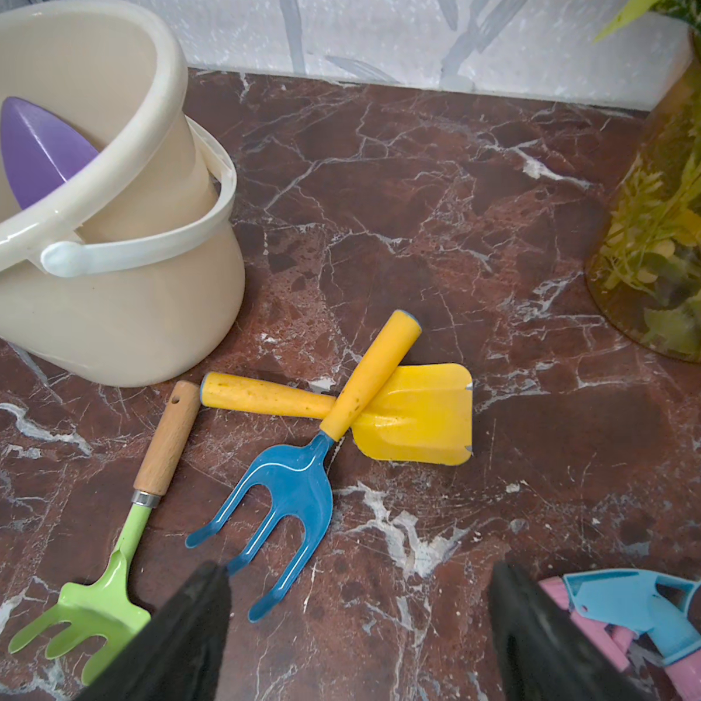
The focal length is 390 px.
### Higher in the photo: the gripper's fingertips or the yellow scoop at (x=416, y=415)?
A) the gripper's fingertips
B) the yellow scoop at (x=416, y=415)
B

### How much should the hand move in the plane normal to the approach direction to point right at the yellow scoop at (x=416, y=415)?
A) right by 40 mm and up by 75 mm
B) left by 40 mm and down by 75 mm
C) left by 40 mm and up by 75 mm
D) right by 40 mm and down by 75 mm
D

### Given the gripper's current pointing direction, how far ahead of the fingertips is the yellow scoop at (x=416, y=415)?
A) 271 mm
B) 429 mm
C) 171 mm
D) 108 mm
C

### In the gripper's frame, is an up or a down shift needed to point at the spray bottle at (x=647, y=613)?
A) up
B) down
B

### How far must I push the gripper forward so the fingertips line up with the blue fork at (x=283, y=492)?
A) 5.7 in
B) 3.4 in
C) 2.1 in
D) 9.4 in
A

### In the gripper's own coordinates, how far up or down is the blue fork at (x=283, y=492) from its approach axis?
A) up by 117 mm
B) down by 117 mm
B

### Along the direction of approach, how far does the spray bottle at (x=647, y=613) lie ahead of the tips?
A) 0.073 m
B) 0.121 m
A

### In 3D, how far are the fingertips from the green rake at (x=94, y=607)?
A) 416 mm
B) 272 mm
B

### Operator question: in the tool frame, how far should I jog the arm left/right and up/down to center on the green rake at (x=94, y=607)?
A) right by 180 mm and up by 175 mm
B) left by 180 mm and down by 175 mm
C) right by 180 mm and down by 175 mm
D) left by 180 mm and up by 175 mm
B

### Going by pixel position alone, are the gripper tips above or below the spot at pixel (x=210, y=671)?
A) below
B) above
B

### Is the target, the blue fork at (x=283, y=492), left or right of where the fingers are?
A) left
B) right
A

